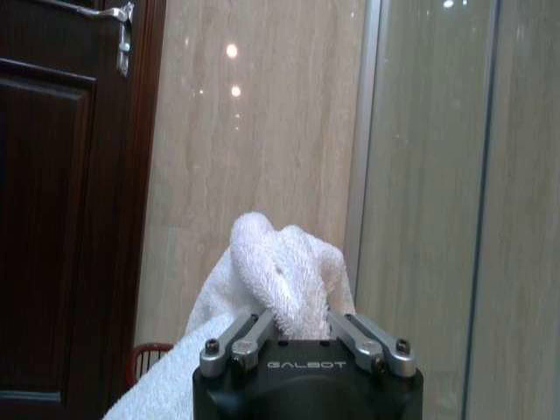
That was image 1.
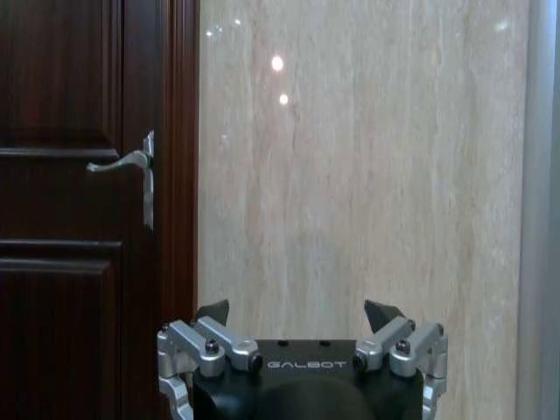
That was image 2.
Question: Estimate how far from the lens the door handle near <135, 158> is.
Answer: 49.9 cm.

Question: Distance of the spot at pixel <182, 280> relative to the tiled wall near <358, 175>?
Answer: 29.3 cm.

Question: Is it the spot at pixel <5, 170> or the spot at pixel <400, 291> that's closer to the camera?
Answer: The spot at pixel <400, 291>.

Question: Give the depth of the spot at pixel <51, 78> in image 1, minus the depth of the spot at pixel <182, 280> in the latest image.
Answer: 29.8 cm.

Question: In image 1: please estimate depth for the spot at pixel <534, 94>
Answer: 34.0 cm.

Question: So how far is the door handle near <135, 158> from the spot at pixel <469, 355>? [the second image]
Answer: 60.0 cm.

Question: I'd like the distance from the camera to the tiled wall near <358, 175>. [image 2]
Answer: 43.5 cm.

